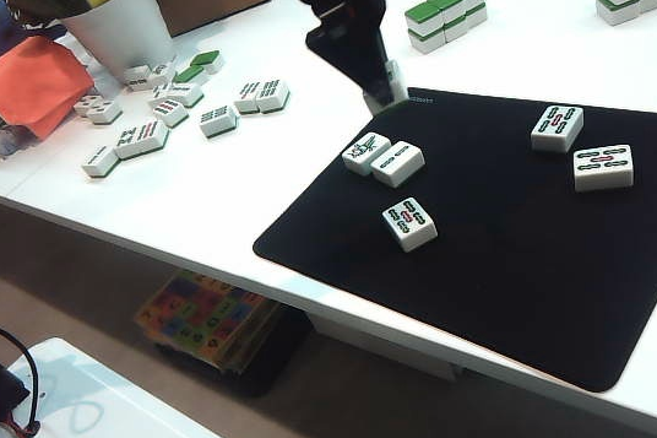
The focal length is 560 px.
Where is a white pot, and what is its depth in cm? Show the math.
Position in the image: (125, 33)
Edge pixels: (91, 52), (160, 16)
Apparent span = sqrt((160 - 91)^2 + (52 - 16)^2) = 78 px
Actual span ≈ 12.9 cm
Depth = focal length * actual span / apparent span = 560 * 12.9 / 78 = 92.6 cm
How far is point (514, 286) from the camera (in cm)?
43.2
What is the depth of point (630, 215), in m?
0.442
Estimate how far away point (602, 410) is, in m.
0.365
